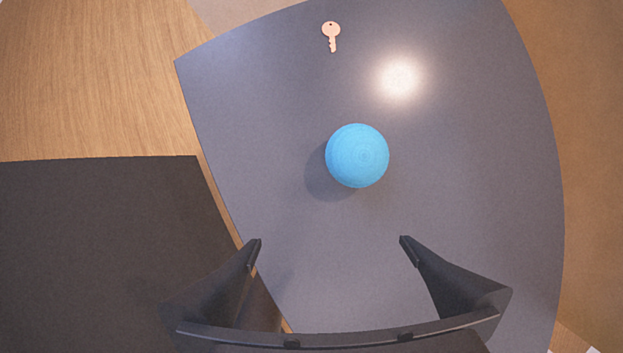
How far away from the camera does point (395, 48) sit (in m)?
0.28

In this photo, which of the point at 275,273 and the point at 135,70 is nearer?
the point at 275,273

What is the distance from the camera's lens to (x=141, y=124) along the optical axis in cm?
101.0

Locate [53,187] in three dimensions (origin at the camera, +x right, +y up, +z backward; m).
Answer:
(-0.487, -0.022, -0.282)

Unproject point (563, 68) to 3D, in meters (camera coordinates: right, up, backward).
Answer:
(0.517, 0.221, -0.279)

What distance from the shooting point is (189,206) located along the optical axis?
0.81 meters

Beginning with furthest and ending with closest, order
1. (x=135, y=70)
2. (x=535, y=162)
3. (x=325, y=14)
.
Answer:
(x=135, y=70)
(x=535, y=162)
(x=325, y=14)

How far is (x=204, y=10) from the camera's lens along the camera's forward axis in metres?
0.53

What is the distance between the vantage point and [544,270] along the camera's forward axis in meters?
0.31

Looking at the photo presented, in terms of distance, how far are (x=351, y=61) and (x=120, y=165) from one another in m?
0.61

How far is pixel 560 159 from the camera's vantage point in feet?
1.22

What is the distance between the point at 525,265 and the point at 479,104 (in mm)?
305

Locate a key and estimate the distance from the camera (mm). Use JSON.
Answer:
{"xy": [331, 33], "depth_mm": 269}

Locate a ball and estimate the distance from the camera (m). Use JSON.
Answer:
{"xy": [357, 155], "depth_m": 0.220}

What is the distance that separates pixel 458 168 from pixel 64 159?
706mm

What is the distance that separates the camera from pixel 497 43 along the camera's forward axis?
10.77 inches

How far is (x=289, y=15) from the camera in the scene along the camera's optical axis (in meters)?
0.27

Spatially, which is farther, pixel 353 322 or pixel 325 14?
pixel 353 322

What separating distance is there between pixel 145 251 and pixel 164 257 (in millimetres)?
76
